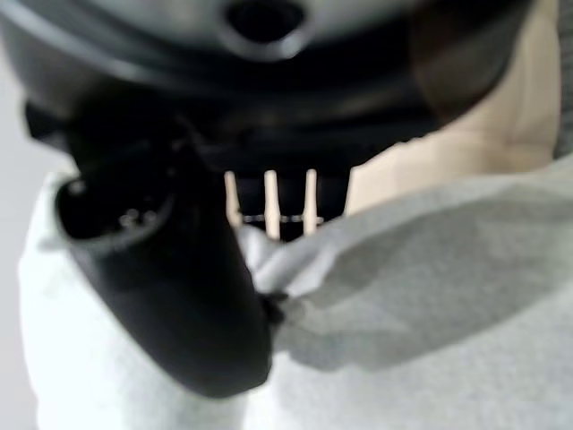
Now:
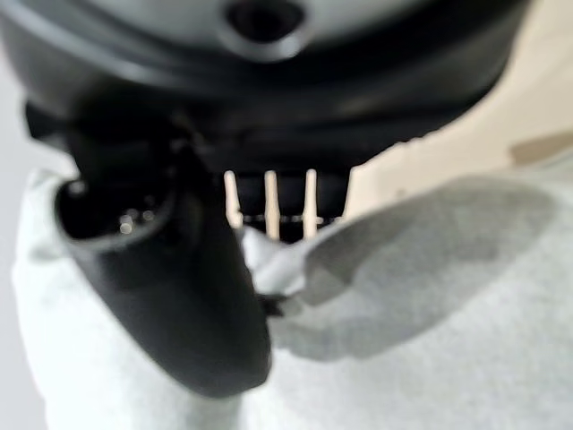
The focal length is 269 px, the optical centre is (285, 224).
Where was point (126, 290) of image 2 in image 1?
on the gripper
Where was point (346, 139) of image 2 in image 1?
on the gripper
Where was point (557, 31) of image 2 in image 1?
hidden
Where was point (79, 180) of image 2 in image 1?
on the gripper
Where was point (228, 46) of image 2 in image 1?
on the gripper
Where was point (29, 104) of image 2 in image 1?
on the gripper
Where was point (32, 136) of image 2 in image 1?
on the gripper
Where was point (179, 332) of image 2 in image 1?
on the gripper
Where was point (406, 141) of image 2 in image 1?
on the gripper
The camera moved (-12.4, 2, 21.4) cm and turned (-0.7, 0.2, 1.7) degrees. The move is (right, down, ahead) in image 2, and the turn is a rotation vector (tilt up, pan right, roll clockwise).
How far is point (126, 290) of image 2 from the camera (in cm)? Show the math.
In image 1: it moves with the camera, so can't triangulate
Estimated depth ~ 5.3 cm
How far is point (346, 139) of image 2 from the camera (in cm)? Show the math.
In image 1: it moves with the camera, so can't triangulate
Estimated depth ~ 6.0 cm
